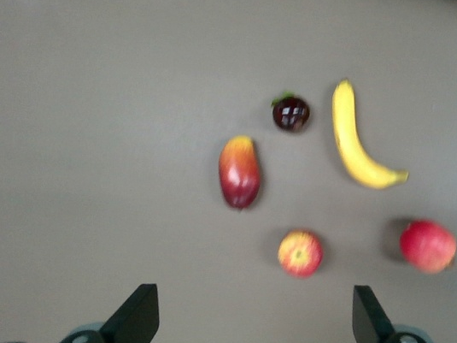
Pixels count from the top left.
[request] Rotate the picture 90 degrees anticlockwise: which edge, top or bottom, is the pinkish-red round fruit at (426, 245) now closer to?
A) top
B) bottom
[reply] A
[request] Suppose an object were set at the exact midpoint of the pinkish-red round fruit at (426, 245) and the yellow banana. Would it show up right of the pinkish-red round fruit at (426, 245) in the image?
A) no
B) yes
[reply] A
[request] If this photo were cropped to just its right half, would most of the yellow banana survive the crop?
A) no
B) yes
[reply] B
